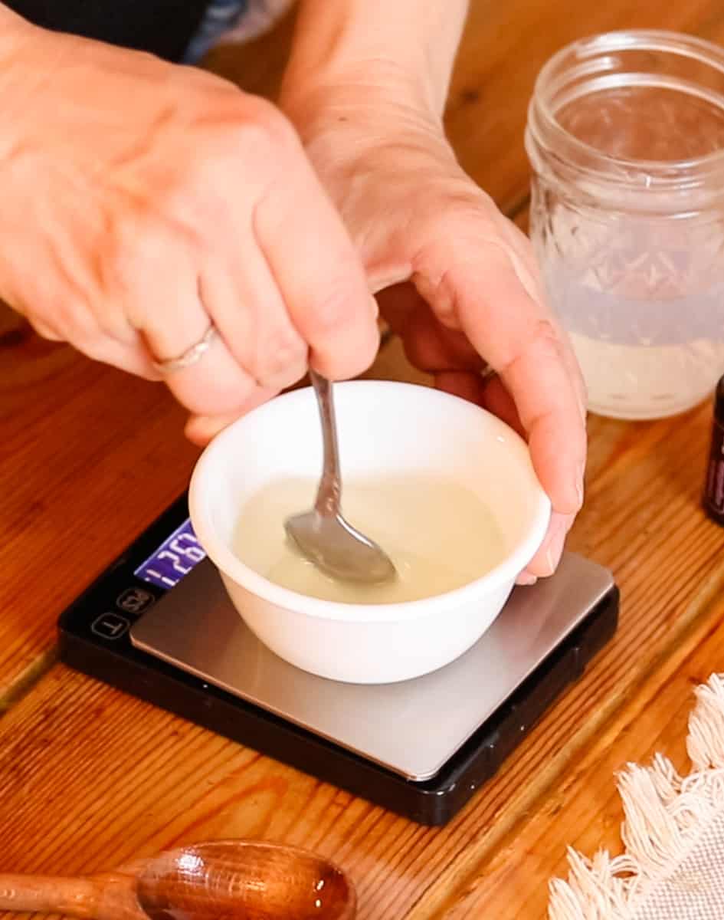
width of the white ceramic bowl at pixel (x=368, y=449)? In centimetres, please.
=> Looks like 9.7 centimetres.
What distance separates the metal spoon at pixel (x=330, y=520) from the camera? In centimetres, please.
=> I'd estimate 61.9 centimetres.
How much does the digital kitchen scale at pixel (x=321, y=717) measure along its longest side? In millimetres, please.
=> About 135 millimetres.
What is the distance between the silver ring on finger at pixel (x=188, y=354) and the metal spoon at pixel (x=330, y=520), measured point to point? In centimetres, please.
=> Roughly 8.4 centimetres in a straight line.
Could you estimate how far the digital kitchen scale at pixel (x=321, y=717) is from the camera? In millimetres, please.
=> The digital kitchen scale at pixel (x=321, y=717) sits about 592 millimetres away.
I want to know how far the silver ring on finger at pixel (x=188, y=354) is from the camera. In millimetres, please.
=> 556 millimetres.
